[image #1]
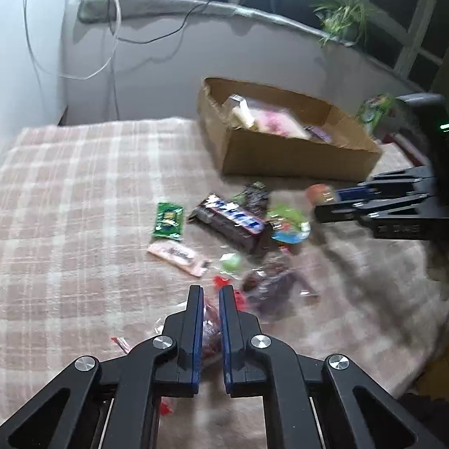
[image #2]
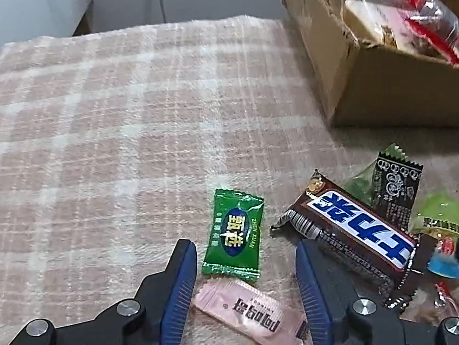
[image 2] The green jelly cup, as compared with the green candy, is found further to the right in the image.
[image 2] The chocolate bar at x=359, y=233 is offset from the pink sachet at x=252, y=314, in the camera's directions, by 2 inches right, 1 inch up and 0 inches forward.
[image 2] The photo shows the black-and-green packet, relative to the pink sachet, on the right.
